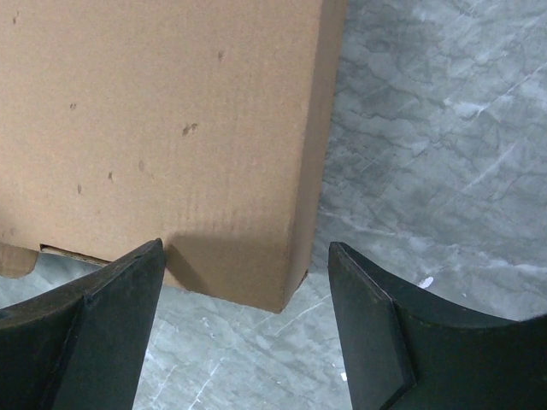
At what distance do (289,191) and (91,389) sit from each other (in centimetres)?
8.5

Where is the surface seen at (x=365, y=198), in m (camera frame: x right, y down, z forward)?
(0.046, -0.003, 0.188)

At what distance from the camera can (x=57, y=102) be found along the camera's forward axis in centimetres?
15.9

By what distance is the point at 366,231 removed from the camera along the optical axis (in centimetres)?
19.0

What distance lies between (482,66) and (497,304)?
109mm

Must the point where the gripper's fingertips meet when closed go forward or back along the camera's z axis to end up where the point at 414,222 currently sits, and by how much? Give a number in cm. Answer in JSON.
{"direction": "forward", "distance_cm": 3.3}

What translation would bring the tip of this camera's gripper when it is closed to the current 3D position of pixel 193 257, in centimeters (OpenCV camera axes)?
(-2.1, 0.3, 0.1)

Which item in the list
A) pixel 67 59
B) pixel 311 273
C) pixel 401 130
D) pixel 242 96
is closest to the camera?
pixel 242 96

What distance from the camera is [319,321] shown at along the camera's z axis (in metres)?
0.203

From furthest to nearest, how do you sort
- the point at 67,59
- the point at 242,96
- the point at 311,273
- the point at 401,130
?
1. the point at 311,273
2. the point at 401,130
3. the point at 67,59
4. the point at 242,96

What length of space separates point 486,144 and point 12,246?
243 millimetres

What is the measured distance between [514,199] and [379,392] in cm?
12.6

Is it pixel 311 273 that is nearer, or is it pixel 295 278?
pixel 295 278

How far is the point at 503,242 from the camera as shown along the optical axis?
0.172m

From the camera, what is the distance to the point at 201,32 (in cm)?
13.7

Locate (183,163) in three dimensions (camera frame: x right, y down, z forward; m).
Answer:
(-0.036, -0.016, 0.146)

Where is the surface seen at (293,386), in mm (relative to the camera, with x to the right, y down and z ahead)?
(11, 104, 212)

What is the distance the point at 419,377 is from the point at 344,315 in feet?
0.181

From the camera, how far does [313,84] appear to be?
131 millimetres

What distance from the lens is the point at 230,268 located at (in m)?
0.146

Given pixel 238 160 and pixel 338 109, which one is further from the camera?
pixel 338 109

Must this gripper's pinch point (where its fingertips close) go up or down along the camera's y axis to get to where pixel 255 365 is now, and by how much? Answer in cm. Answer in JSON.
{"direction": "down", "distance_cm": 7.6}

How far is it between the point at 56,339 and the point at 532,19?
0.204 metres

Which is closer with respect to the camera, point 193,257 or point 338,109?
point 193,257

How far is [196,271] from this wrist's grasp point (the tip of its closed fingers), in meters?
0.022

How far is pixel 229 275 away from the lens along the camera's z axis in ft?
0.481

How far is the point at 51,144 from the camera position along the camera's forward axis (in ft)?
0.533
